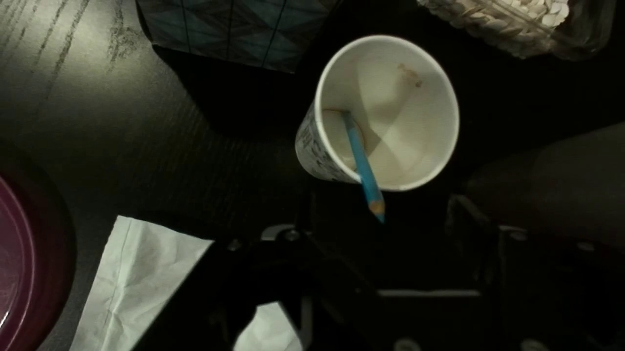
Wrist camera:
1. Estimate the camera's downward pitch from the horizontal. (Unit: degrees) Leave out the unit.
73
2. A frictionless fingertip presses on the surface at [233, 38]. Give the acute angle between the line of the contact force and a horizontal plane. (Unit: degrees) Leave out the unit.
2
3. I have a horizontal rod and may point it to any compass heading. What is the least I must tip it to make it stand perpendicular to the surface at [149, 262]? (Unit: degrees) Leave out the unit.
63
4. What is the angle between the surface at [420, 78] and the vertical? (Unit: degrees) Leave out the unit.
6
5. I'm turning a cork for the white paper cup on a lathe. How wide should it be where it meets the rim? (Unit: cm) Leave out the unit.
8.1
